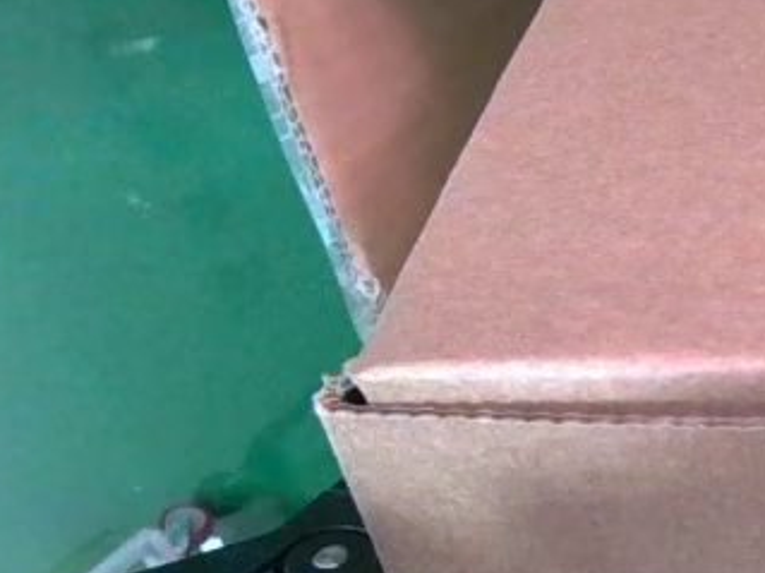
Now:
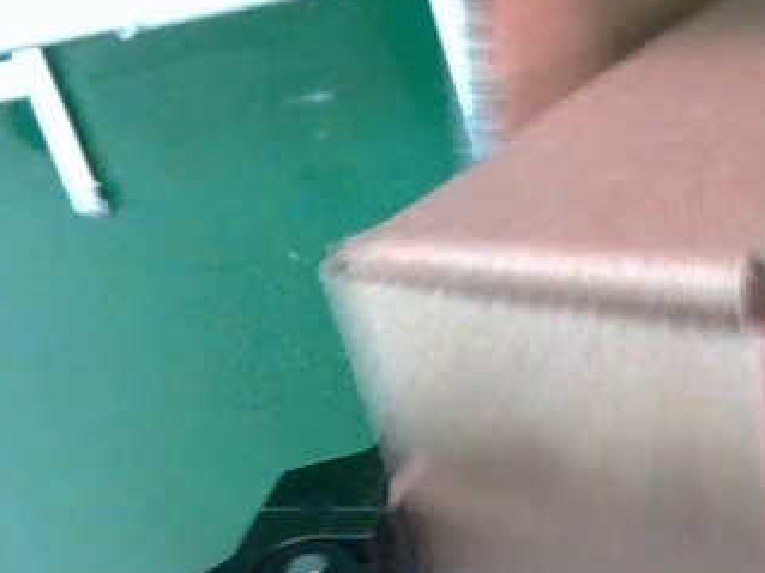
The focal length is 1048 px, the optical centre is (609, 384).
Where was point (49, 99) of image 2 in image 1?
out of view
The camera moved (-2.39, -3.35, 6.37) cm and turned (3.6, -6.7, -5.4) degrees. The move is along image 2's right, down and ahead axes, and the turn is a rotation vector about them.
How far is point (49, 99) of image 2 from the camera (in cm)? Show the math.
In image 1: out of view, so can't triangulate
Depth: about 147.7 cm
